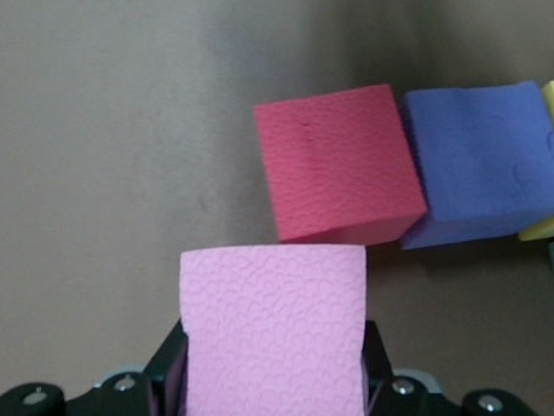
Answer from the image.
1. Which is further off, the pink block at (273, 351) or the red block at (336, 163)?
The red block.
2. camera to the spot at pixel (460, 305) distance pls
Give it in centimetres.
Roughly 22.9 centimetres.
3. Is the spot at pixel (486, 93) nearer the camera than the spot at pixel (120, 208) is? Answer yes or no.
Yes.
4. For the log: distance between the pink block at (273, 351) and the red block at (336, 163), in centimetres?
Roughly 8.2 centimetres.
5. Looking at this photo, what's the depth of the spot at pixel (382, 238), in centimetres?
Roughly 22.2 centimetres.
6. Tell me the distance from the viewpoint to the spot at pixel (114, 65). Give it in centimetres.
Roughly 27.2 centimetres.
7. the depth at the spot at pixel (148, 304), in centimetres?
Roughly 23.5 centimetres.
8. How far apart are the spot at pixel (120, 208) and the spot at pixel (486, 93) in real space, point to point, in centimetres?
Roughly 18.7 centimetres.
